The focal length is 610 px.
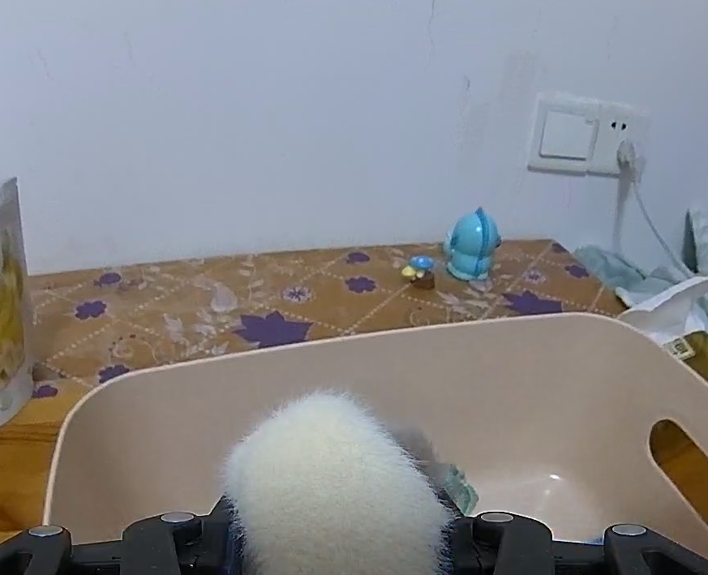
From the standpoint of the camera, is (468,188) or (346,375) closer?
(346,375)

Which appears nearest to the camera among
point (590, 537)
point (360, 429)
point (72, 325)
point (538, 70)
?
point (360, 429)

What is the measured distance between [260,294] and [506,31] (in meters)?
0.37

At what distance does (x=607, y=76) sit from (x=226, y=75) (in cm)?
42.8

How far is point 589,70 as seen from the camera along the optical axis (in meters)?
0.63

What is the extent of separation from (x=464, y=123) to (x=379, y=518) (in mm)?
567

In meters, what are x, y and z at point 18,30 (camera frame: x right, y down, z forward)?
(-0.291, -0.234, 0.441)

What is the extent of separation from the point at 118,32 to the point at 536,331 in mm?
424

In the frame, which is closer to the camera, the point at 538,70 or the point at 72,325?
the point at 72,325

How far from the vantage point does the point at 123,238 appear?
0.57 metres

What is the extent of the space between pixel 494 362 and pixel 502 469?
8.1 centimetres

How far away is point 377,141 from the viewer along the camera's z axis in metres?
0.60

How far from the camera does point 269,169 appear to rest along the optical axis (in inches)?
22.93

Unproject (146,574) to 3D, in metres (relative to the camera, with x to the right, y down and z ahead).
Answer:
(-0.030, 0.041, 0.077)

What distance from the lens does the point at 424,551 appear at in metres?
0.10

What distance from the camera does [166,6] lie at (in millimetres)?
476

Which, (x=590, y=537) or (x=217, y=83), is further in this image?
(x=217, y=83)

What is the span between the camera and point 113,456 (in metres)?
0.25

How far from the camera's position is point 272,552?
0.340ft

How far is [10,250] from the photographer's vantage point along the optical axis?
37.0cm

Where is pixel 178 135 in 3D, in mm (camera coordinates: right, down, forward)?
(-162, -144, 538)

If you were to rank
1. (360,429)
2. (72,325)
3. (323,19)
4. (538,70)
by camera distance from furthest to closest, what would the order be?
(538,70) > (323,19) > (72,325) > (360,429)

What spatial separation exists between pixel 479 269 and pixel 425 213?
0.326ft
